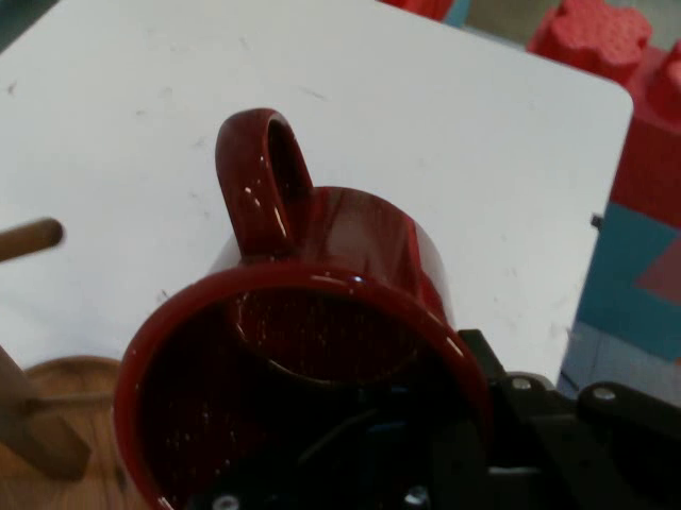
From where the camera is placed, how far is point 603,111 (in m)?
0.666

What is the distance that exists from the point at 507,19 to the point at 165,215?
1153 mm

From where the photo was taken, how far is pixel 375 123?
2.079 feet

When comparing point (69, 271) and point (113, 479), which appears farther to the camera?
point (69, 271)

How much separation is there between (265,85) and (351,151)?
0.120 m

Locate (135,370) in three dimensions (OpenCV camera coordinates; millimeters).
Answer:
(-45, 26, 142)

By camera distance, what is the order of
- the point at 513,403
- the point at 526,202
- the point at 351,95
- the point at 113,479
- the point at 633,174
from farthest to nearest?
the point at 633,174 → the point at 351,95 → the point at 526,202 → the point at 113,479 → the point at 513,403

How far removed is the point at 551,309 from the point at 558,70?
297 millimetres

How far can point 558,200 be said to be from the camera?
597 mm

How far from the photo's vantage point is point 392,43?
27.57 inches

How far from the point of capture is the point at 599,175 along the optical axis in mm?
617

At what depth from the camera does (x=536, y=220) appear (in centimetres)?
58.3

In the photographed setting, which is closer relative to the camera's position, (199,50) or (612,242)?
(199,50)

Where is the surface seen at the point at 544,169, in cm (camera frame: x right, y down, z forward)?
(19.3, -8.1, 61.7)

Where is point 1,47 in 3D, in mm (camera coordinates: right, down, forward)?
(-353, -216, 675)

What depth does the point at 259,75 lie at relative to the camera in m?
0.659

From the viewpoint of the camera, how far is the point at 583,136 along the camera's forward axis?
2.113 feet

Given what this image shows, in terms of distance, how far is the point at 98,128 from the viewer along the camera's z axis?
1.985 ft

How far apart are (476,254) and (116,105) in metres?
0.367

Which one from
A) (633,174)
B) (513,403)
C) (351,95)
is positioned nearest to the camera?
(513,403)

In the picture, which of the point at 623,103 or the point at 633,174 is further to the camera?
the point at 633,174

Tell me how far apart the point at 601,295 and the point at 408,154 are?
754mm

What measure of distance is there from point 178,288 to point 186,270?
0.018 meters
